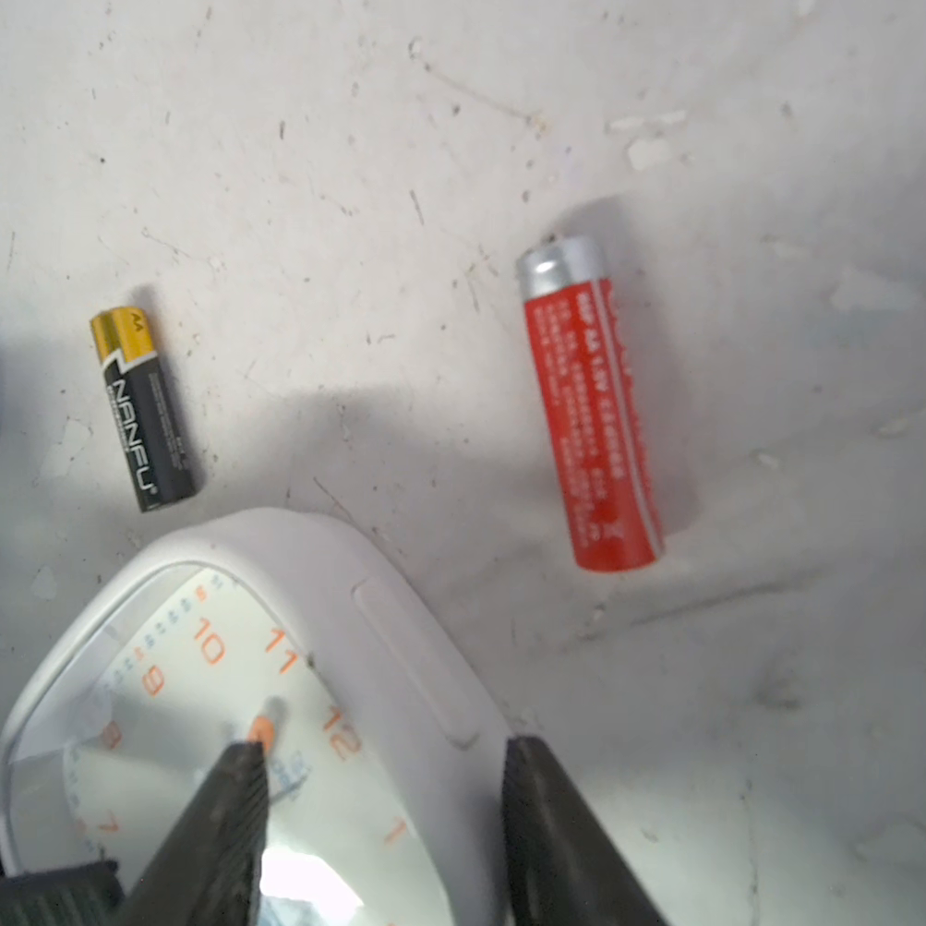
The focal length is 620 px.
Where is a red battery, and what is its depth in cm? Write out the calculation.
Pixel: (567, 291)
Endpoints: (547, 414), (632, 396)
Span in the image = √((632 − 547)² + (414 − 396)²) = 87 px
Actual span ≈ 1.3 cm
Depth = focal length × actual span ÷ span in the image = 620 × 1.3 ÷ 87 = 9.3 cm
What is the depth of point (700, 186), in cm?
9.4
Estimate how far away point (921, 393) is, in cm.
8.2
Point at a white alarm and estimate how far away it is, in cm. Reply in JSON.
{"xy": [258, 630], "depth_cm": 11.0}
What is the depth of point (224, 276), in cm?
15.0
